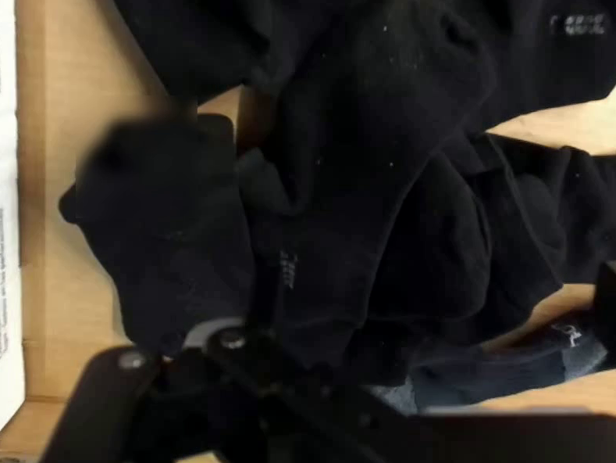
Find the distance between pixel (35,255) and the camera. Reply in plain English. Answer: 29.7 centimetres or so.
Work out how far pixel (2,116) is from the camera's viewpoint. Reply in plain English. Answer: 25.6 centimetres, roughly.
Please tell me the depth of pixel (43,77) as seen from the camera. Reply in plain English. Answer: About 26.7 centimetres from the camera.
